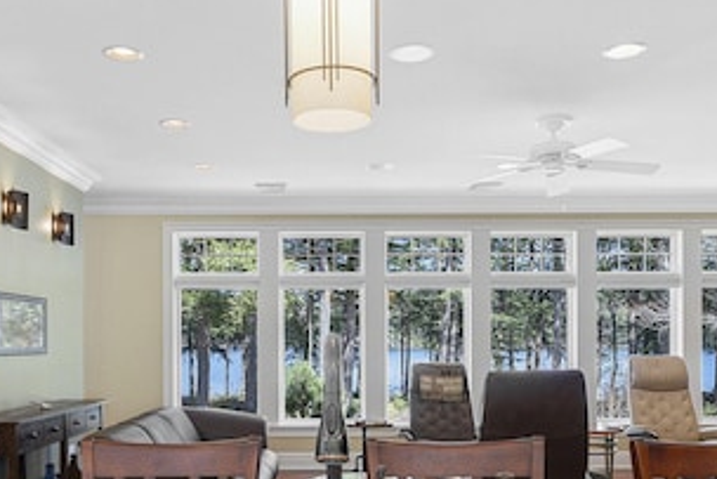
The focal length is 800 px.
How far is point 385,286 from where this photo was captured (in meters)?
7.56

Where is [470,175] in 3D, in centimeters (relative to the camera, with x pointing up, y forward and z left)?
(50, 655, -90)

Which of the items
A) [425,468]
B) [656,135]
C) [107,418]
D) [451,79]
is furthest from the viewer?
[107,418]

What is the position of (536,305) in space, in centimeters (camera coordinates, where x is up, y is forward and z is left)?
(-65, 761, -170)

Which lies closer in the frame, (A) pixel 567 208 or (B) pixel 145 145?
(B) pixel 145 145

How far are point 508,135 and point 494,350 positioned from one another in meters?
2.84

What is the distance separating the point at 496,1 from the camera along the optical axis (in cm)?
322

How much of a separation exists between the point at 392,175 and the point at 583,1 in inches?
134

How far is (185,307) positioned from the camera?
754 centimetres

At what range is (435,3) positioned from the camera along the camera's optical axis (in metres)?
3.23

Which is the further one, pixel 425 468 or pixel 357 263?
pixel 357 263

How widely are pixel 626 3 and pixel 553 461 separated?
2.30 meters

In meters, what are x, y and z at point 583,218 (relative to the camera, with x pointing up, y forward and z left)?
(0.18, 7.63, -2.13)

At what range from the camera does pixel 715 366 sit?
7.62m

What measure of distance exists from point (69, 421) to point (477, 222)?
14.0ft

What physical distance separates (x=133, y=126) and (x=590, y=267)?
4536 mm

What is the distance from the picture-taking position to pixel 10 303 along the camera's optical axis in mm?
4817

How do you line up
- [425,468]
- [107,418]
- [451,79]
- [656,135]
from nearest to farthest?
[425,468] → [451,79] → [656,135] → [107,418]

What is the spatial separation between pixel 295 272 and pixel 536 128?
3.19 m

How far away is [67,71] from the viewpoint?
13.1 feet

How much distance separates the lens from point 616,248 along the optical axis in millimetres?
7718

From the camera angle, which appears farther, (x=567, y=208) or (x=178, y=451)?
(x=567, y=208)

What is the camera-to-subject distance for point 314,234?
7.63m
